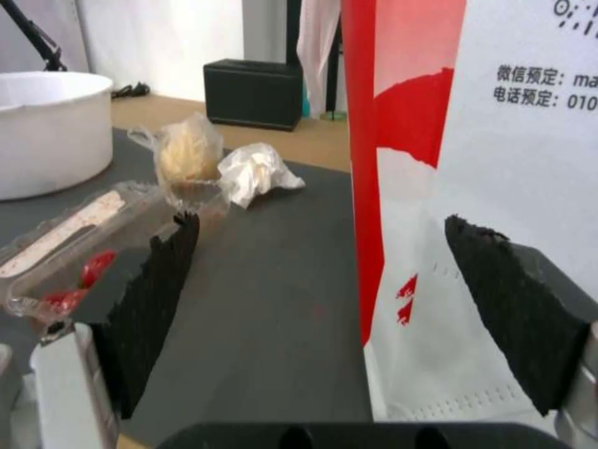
[request] Note to self: check how much farther the surface at <325, 41> is from the camera than the surface at <141, 330>. Use a full sentence.
[reply] Along the depth axis, the surface at <325, 41> lies beyond the surface at <141, 330> by 5.4 in.
[request] Straight-line distance, the surface at <134, 171> to the surface at <471, 406>? Use a full sentence.
[reply] Going straight from the surface at <134, 171> to the surface at <471, 406> covers 18.8 in.
[request] How far would I have to move to get from the surface at <286, 159> to the surface at <141, 330> in a straight line? Use a full sentence.
[reply] The 3D distance between the surface at <286, 159> and the surface at <141, 330> comes to 18.7 in.
